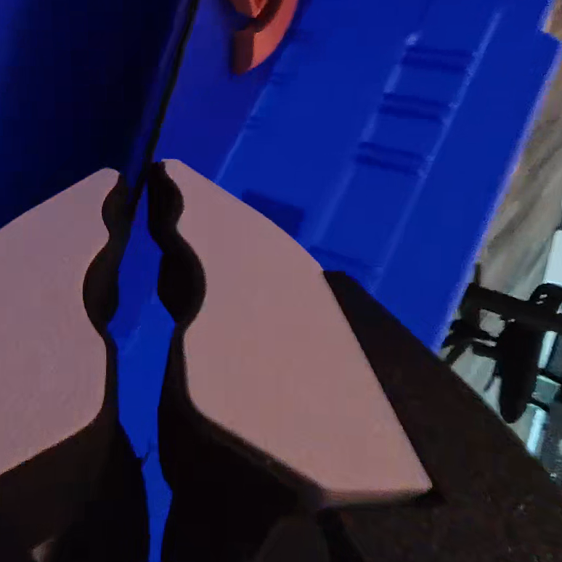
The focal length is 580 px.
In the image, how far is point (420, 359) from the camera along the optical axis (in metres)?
0.087

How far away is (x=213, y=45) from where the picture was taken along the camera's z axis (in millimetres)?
216

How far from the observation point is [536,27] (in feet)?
0.775

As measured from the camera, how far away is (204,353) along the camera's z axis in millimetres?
80

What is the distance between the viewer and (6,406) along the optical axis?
6.8 cm

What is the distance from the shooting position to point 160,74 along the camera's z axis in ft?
0.590
